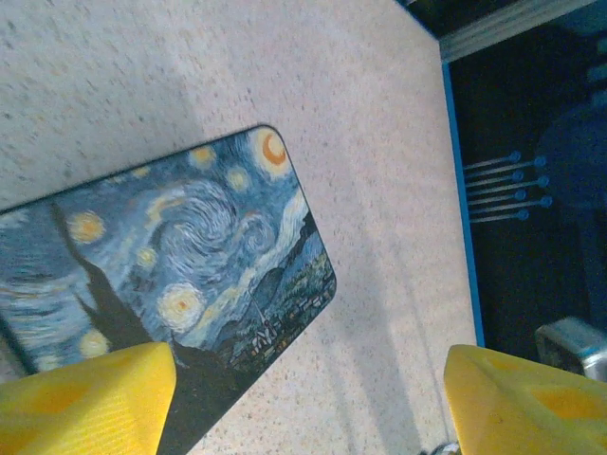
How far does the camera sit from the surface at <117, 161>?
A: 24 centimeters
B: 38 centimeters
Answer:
A
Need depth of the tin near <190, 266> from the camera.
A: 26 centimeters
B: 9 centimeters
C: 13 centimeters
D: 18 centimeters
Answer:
D
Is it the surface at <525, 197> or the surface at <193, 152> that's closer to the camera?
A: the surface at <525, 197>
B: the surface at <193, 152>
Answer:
B
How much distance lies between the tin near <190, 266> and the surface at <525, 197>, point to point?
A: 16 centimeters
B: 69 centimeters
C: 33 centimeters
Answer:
B
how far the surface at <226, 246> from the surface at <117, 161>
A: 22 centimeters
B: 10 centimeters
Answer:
B
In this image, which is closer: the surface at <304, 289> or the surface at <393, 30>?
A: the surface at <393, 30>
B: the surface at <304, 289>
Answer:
B
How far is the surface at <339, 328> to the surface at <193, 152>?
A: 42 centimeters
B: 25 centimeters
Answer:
B
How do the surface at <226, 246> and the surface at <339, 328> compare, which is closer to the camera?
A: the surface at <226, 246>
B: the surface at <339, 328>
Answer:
A
